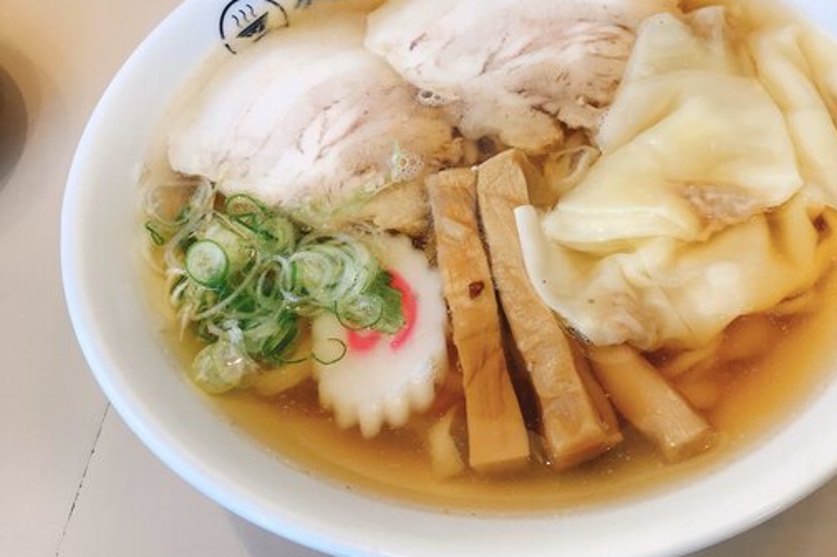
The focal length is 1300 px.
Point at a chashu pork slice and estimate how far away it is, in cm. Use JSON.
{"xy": [521, 37], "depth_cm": 35.3}
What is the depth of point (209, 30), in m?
0.354
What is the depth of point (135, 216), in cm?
31.1
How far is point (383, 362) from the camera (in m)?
0.296
